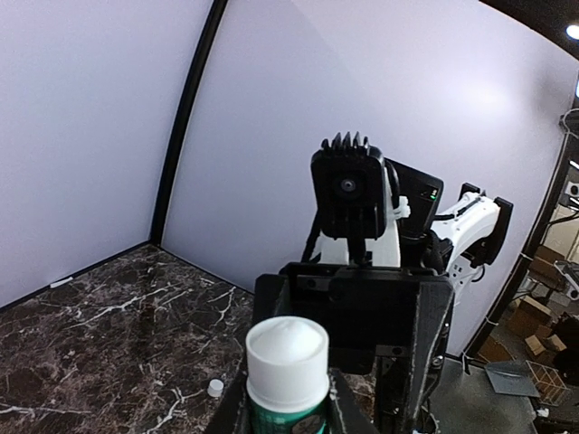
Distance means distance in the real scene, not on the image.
> Give an estimate of the distance between the spot at pixel 170,144 and the spot at pixel 259,70.
327 mm.
> Estimate how far from the lens the spot at pixel 136,138 is.
700 mm.
> Tell me the distance between the spot at pixel 134,180 and the spot at pixel 460,42.
907 mm.
